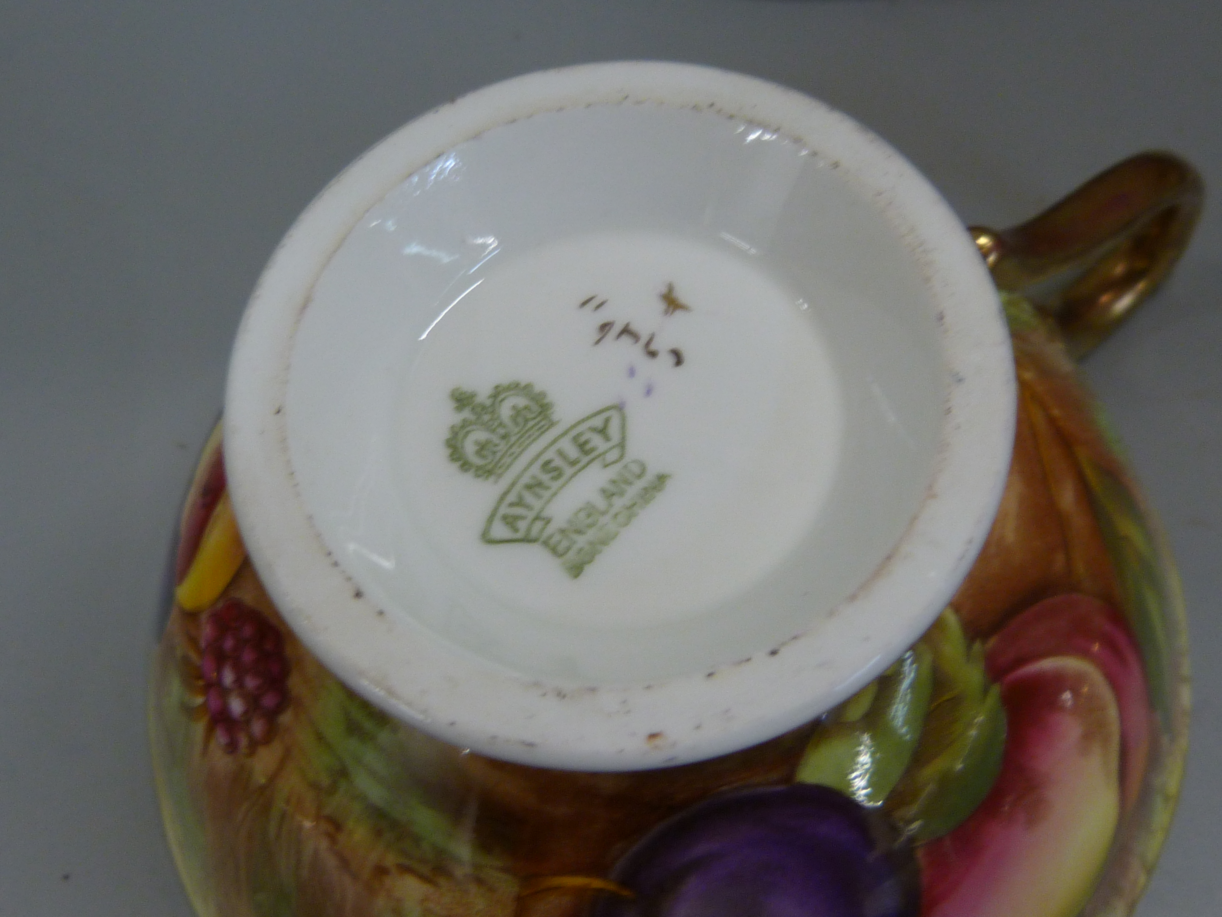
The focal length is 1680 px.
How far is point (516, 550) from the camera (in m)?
0.095
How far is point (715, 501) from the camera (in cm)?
9.5
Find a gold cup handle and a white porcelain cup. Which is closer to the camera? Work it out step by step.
Gold cup handle: at (1099, 246), depth ≈ 11.9 cm
White porcelain cup: at (622, 417), depth ≈ 9.9 cm
Comparison: 9.9 < 11.9
Answer: white porcelain cup
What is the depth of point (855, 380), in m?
0.098
